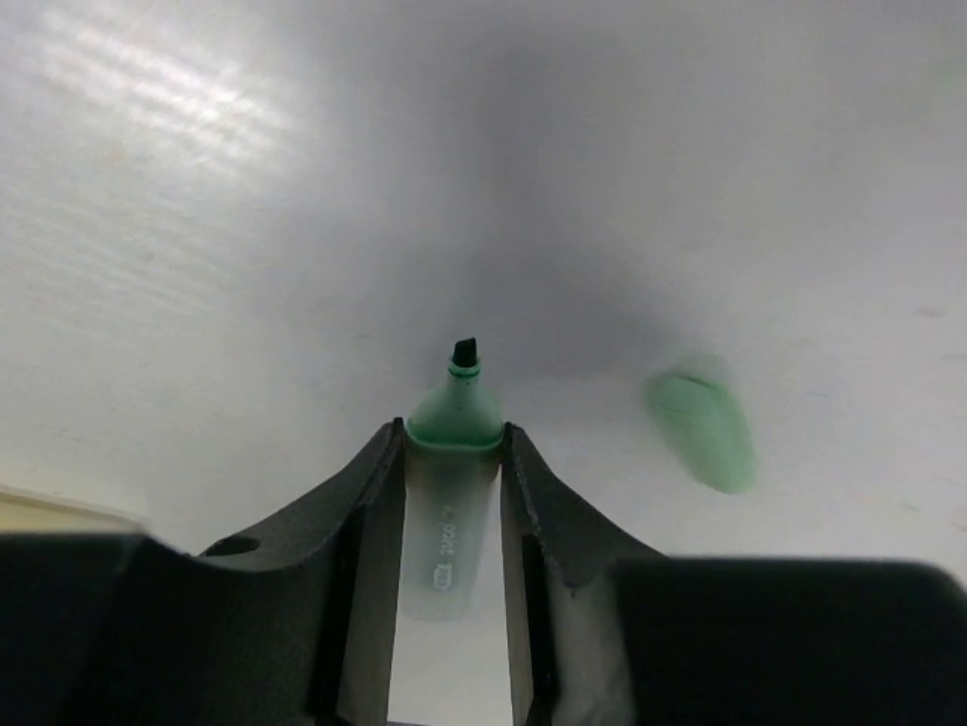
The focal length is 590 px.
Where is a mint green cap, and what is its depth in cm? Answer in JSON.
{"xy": [458, 419], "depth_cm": 13.4}
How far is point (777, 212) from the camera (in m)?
0.156
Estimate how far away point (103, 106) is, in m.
0.121
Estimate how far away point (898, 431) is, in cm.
21.5
